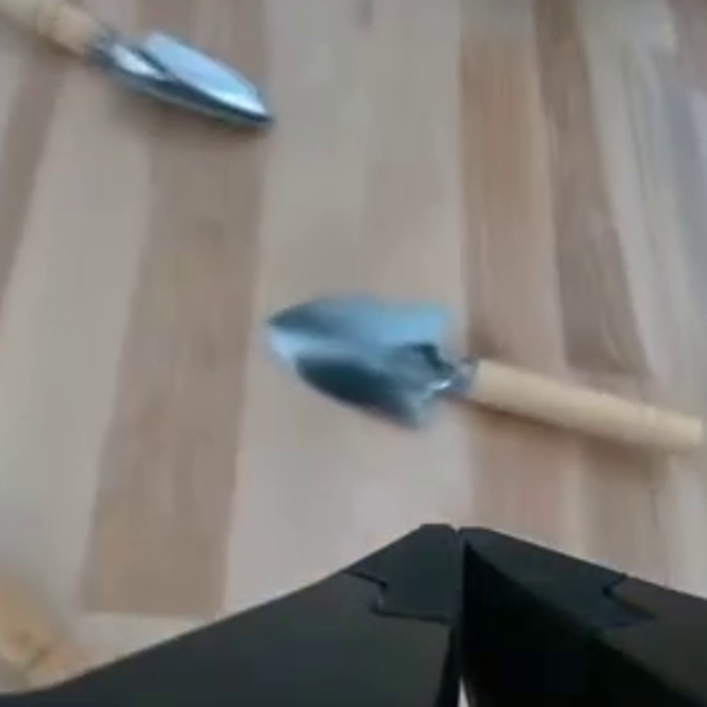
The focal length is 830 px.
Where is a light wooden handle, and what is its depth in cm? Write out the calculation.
Pixel: (512, 390)
Edges: (472, 379), (703, 441)
Apparent span = √((703 - 472)² + (441 - 379)²) = 239 px
Real span ≈ 9.5 cm
Depth = focal length · real span / apparent span = 830 · 9.5 / 239 = 33.0 cm
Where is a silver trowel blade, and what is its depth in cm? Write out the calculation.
Pixel: (359, 342)
Edges: (270, 345), (457, 369)
Apparent span = √((457 - 270)² + (369 - 345)²) = 189 px
Real span ≈ 7.3 cm
Depth = focal length · real span / apparent span = 830 · 7.3 / 189 = 32.1 cm
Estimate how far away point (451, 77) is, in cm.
40.6
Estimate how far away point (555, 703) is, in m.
0.07
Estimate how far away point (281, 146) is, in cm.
36.2
